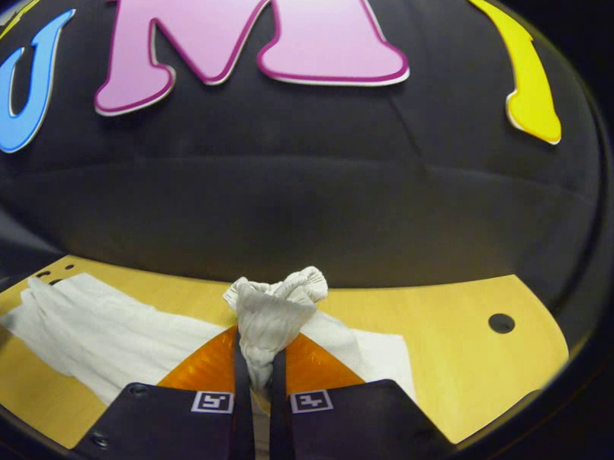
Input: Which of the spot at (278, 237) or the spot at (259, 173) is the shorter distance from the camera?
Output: The spot at (259, 173).
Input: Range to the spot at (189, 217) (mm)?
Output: 227 millimetres.
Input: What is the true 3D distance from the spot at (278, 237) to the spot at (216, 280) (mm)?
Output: 107 millimetres.
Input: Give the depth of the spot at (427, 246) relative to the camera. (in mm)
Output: 250 millimetres.
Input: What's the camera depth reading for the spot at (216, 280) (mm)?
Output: 276 millimetres.
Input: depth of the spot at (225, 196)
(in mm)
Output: 216 millimetres.
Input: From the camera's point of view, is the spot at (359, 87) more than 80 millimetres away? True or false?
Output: True.
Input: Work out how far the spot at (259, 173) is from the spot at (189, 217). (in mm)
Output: 92 millimetres.
